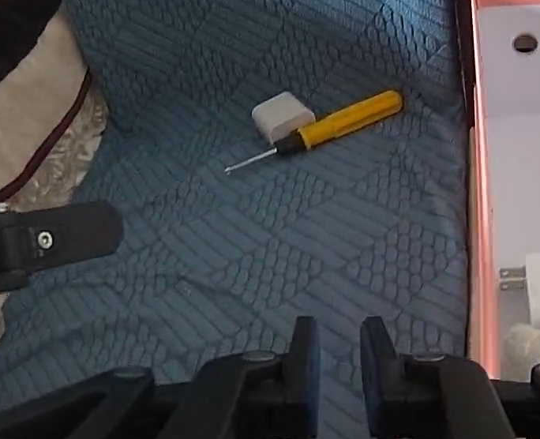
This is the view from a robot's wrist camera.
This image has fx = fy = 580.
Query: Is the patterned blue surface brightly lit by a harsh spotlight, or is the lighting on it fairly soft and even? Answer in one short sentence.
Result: The lighting on it is fairly soft and even.
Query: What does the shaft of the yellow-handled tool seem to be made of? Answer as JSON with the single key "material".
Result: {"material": "metal"}
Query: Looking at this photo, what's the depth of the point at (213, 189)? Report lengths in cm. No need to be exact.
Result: 48 cm.
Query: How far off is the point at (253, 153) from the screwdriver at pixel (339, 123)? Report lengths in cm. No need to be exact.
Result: 8 cm.
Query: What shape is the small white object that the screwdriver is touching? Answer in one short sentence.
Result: It is a rectangular block with rounded edges.
